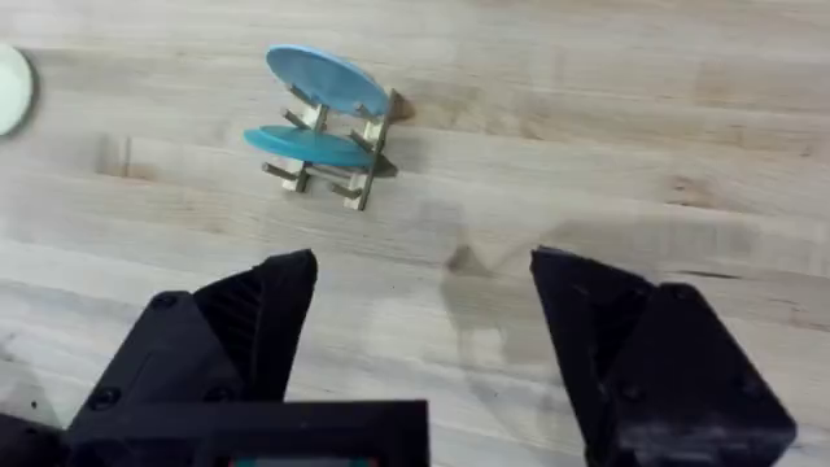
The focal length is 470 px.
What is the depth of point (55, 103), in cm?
55.5
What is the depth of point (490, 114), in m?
0.46
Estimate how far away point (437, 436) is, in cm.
45.0
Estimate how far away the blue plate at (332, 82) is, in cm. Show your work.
Real span ~ 10.8 cm
Opposite edges: (267, 55), (387, 104)
Span in the image = sqrt((387 - 267)**2 + (104 - 55)**2) = 130 px
Depth = focal length * real span / span in the image = 470 * 10.8 / 130 = 39.0 cm
